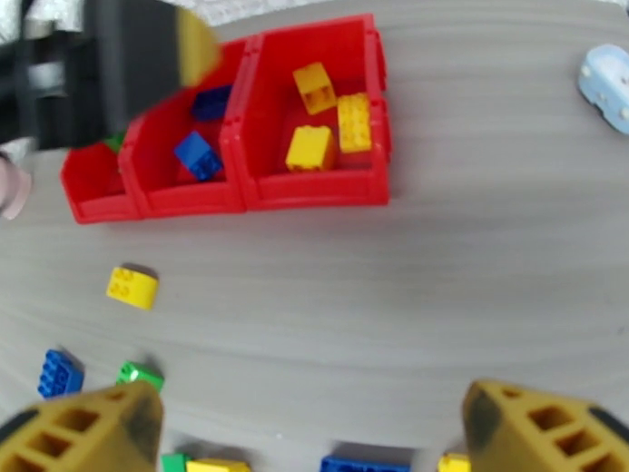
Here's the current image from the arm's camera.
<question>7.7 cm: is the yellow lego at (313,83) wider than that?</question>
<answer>no</answer>
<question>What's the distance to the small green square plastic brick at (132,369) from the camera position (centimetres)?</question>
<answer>Its depth is about 28.9 cm.</answer>
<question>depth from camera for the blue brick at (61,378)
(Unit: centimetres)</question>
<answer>It's roughly 31.7 cm from the lens.</answer>
